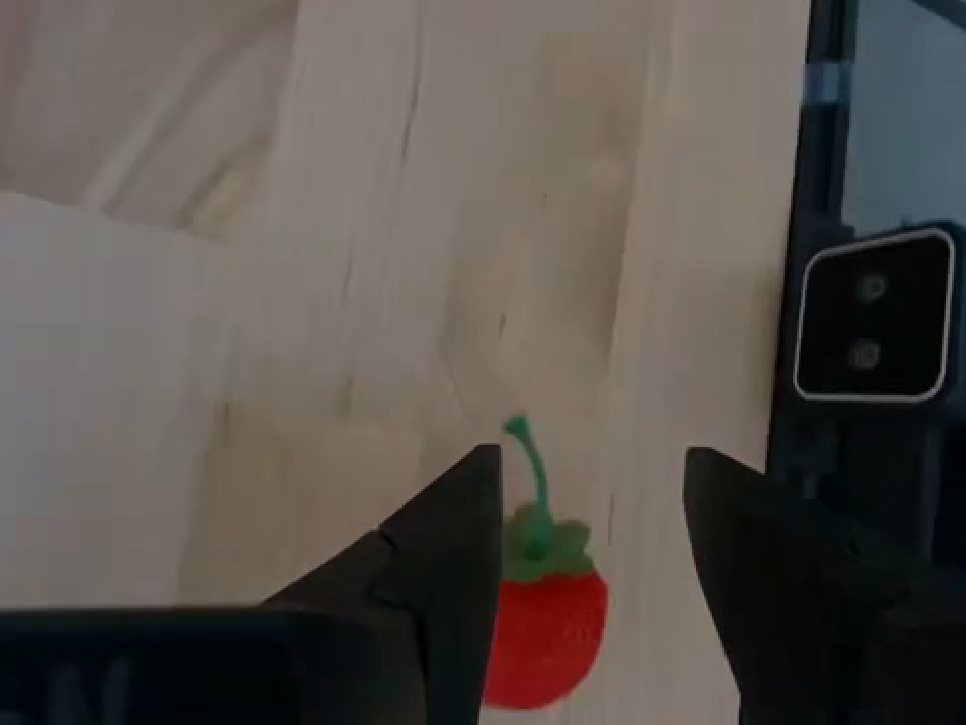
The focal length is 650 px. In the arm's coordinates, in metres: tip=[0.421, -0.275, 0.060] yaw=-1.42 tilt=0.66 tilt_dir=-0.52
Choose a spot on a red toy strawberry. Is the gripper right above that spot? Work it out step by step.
Red toy strawberry: at (546, 619)
Going straight down, the gripper lands at: (476, 478)
Error right in the image ≈ 0.004 m
Error up in the image ≈ -0.028 m
Image right, in the arm's axes = (cos(yaw), sin(yaw)) = (cos(-1.42), sin(-1.42)) = (0.150, -0.989)
Image up, in the arm's axes = (-sin(yaw), cos(yaw)) = (0.989, 0.150)
Move = error right × image right + error up × image up = 0.004 × (0.150, -0.989) + (-0.028) × (0.989, 0.150) = (-0.027, -0.008) m
Target = tip + move = (0.421, -0.275) + (-0.027, -0.008) = (0.394, -0.283) m
Distance to move = √((-0.027)² + (-0.008)²) = 0.028 m
Lined up (within 0.02 m)? 0.028 ≥ 0.02, so no
